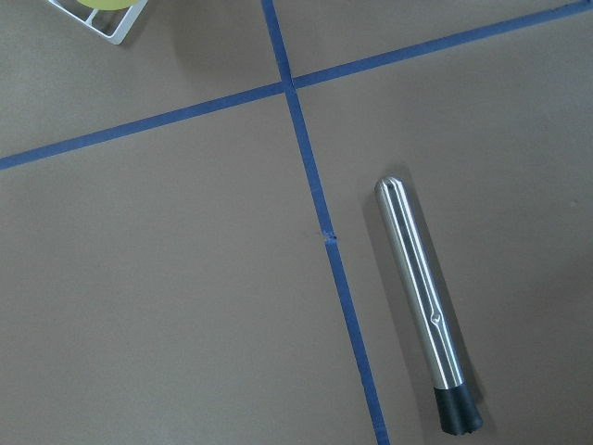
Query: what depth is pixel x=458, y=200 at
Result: 14.3 inches
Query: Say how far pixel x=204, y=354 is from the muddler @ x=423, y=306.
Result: 7.3 inches
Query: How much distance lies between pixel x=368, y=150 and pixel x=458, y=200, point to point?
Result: 3.4 inches
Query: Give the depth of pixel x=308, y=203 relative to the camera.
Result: 14.4 inches
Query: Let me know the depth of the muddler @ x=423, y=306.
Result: 13.5 inches
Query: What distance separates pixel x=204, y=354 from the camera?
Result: 14.4 inches
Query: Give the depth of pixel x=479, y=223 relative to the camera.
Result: 14.2 inches
